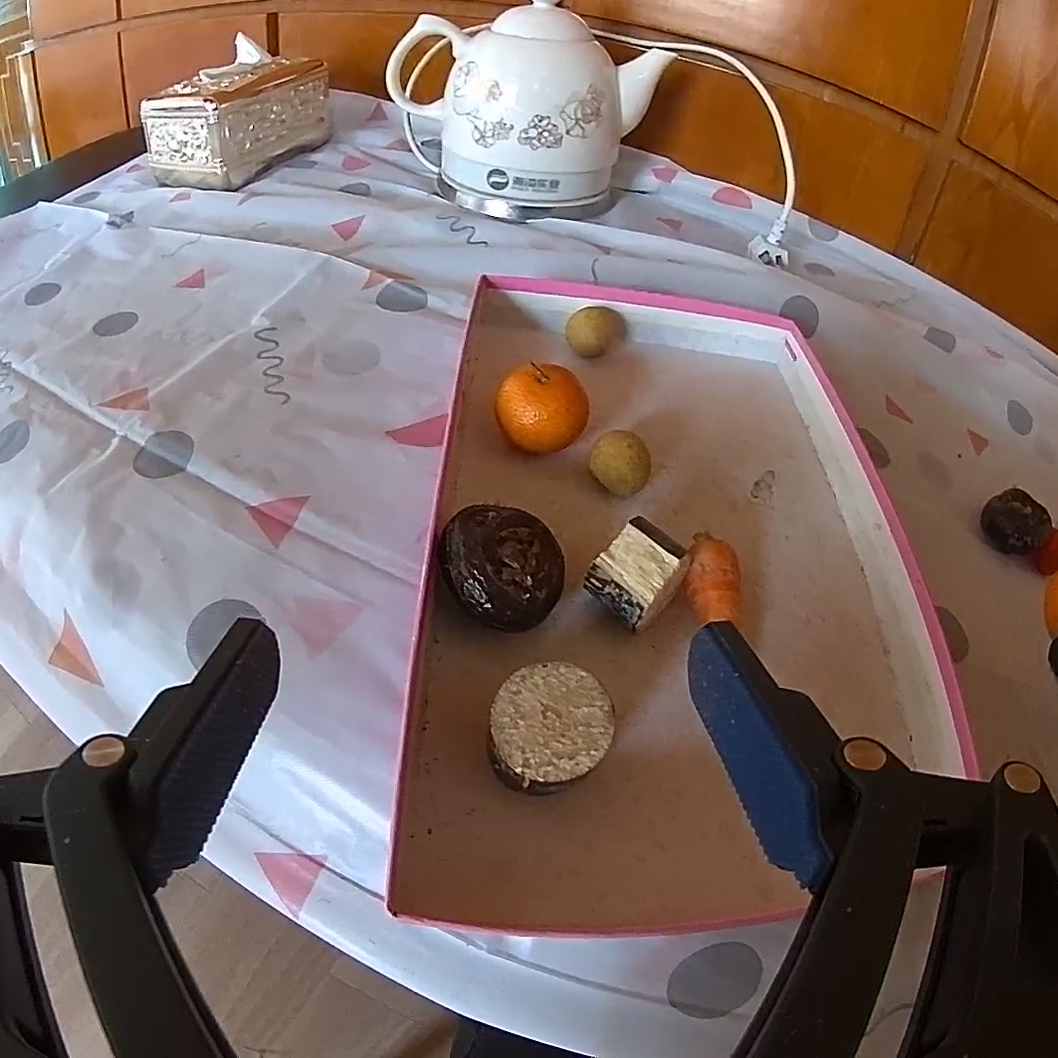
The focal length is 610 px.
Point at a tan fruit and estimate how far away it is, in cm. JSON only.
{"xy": [622, 462], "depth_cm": 24.1}
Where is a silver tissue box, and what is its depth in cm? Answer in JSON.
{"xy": [213, 129], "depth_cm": 44.7}
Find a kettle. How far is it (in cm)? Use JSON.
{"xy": [533, 107], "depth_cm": 40.0}
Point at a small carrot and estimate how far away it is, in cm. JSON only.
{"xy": [716, 570], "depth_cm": 20.6}
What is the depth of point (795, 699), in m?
0.081
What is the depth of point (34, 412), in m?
0.266
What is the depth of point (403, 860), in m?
0.146
